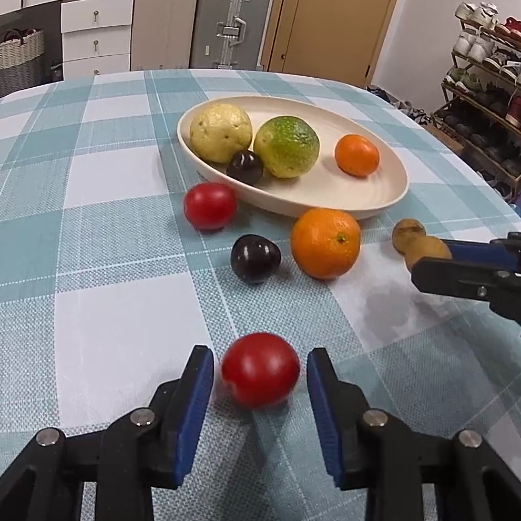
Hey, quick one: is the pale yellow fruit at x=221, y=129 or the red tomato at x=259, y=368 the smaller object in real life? The red tomato.
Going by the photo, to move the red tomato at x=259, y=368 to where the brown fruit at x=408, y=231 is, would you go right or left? Right.
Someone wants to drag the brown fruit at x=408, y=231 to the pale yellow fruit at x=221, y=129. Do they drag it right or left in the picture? Left.
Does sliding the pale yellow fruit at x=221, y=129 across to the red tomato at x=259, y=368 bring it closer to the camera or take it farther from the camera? Closer.
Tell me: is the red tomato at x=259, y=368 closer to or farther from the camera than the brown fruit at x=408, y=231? Closer.
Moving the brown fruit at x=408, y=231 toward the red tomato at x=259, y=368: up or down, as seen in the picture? Down.
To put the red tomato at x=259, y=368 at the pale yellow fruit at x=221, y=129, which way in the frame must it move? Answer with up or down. Up.
